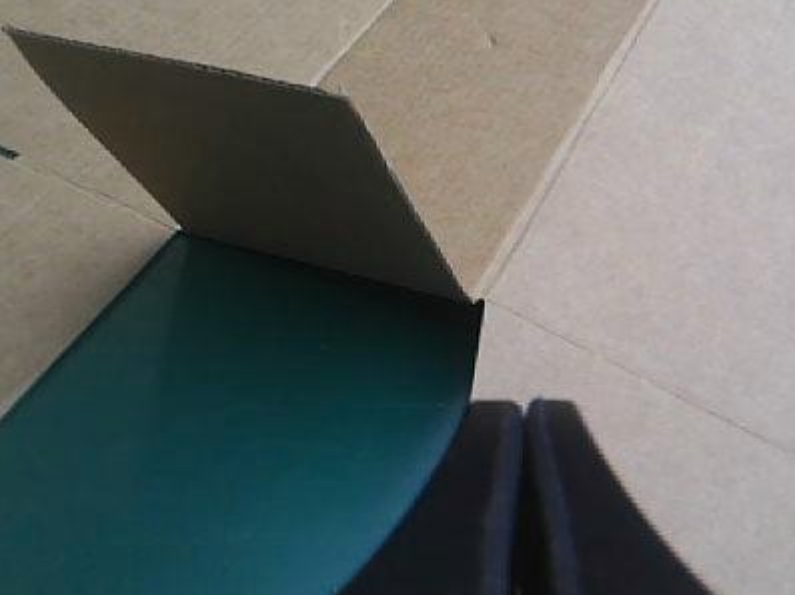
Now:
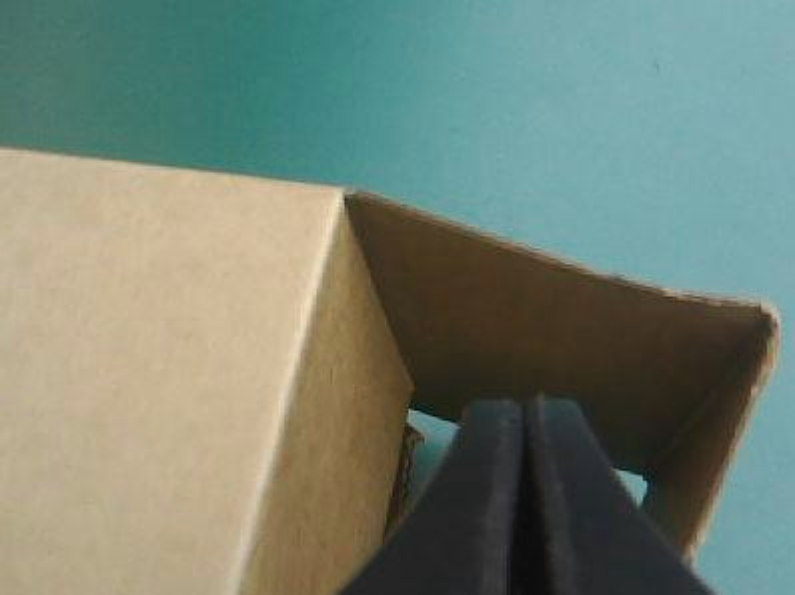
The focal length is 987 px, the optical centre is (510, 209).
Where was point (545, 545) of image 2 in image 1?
on the gripper
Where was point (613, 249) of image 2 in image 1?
out of view
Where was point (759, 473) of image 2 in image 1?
out of view
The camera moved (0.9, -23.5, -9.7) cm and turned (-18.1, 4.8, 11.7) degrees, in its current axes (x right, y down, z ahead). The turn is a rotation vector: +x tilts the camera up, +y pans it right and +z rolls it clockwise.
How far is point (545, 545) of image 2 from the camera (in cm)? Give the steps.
Match in image 1: it moves with the camera, so can't triangulate
Estimated depth ≈ 8.9 cm
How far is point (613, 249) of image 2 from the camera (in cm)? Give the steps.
Match in image 1: out of view, so can't triangulate
Estimated depth ≈ 45.8 cm
